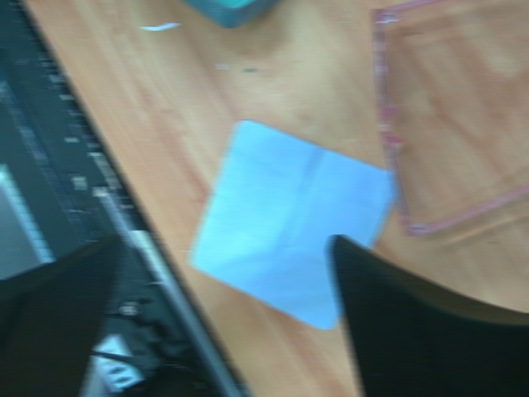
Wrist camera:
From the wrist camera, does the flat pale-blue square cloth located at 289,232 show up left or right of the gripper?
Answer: right
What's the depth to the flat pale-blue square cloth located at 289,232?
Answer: approx. 29.0 centimetres
